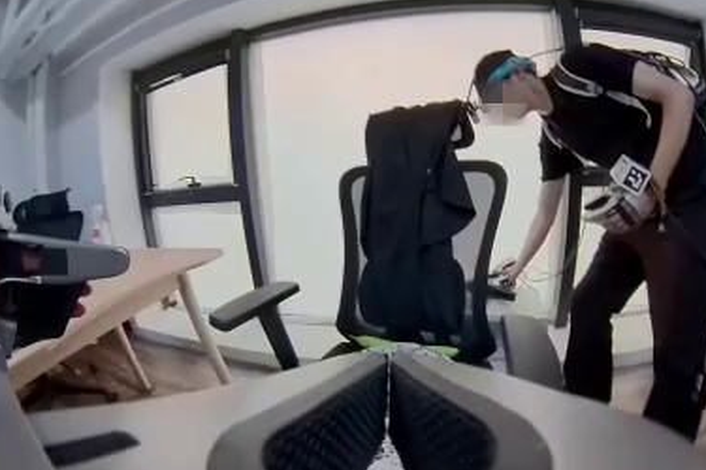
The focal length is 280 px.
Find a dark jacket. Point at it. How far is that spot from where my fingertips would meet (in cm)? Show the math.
Where the fingertips would meet: at (366, 345), depth ~ 10.7 cm
Dark jacket: at (417, 202), depth ~ 78.1 cm
Ahead = object depth - fingertip depth = 78.1 - 10.7 = 67.4 cm
Right of the fingertips ~ 9.7 cm
Down from the fingertips ~ -7.9 cm
Total distance = sqrt(ahead**2 + right**2 + down**2) = sqrt(67.4**2 + 9.7**2 + (-7.9)**2) = 68.6 cm
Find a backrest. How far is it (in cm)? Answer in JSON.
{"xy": [484, 175], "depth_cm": 74.3}
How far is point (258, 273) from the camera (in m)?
1.453
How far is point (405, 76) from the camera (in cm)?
123.2
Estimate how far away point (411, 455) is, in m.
0.088
